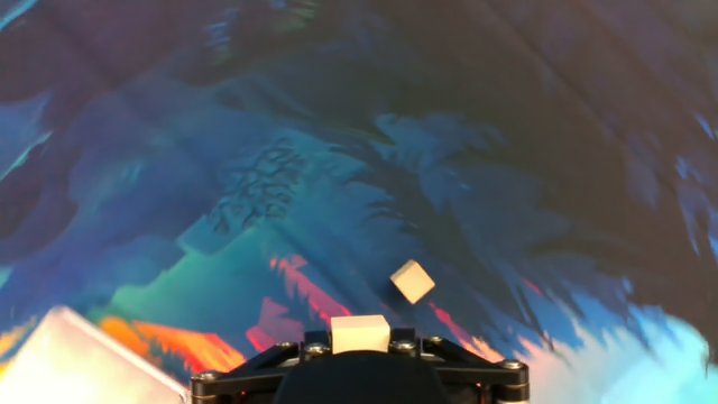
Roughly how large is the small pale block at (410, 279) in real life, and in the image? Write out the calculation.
Actual size ≈ 2.4 cm
Opposite edges: (401, 268), (424, 296)
Apparent size = √((424 − 401)² + (296 − 268)²) = 36 px
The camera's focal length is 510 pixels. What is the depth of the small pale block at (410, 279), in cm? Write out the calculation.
Depth = focal length × actual size ÷ apparent size = 510 × 2.4 ÷ 36 = 34.0 cm
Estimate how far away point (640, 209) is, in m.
0.37
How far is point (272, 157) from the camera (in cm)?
34.7
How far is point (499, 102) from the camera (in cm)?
36.0
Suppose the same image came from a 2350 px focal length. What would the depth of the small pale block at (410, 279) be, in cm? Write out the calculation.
Depth = focal length × actual size ÷ apparent size = 2350 × 2.4 ÷ 36 = 156.7 cm
